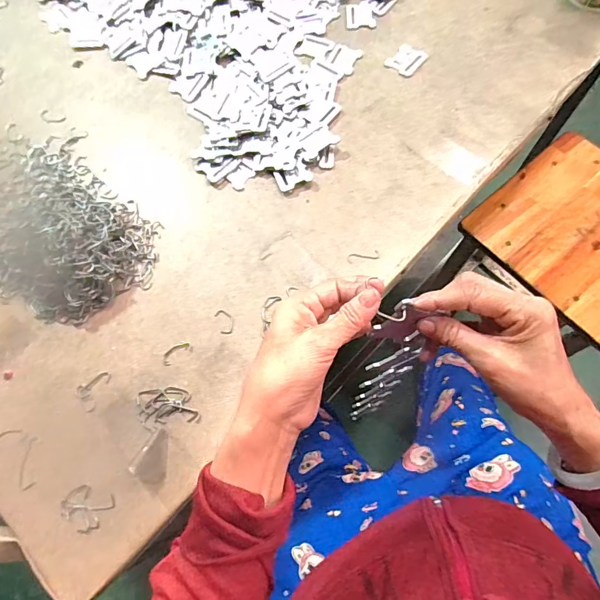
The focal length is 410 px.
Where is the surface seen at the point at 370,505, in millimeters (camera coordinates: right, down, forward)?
(84, 241, 492)

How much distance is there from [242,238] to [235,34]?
0.34 metres

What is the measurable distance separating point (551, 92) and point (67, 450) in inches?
29.41

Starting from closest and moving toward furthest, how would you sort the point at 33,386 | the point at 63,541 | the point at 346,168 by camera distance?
the point at 63,541
the point at 33,386
the point at 346,168

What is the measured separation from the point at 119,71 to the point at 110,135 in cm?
12.2

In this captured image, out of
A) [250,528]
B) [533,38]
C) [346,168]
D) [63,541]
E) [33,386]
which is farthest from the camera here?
[533,38]

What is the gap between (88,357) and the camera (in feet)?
1.56

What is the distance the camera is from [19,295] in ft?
1.65

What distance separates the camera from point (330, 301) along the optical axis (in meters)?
0.30

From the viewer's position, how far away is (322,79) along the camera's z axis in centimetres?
58.5

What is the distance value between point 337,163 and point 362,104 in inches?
4.18

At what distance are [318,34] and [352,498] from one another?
2.165 feet

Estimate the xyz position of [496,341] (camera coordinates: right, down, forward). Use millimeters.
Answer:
(131, 28, 275)

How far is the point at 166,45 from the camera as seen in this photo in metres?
0.63

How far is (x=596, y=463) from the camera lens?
26.7 centimetres

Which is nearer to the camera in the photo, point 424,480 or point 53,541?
point 53,541

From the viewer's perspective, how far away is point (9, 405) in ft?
1.51

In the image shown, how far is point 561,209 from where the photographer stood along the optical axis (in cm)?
67.5

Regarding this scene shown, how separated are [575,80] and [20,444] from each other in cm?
82.5

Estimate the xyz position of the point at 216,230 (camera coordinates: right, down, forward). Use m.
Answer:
(-0.105, -0.088, 0.523)

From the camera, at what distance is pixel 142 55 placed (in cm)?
63.0

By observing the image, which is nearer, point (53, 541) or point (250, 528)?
point (250, 528)

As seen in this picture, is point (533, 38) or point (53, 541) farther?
point (533, 38)
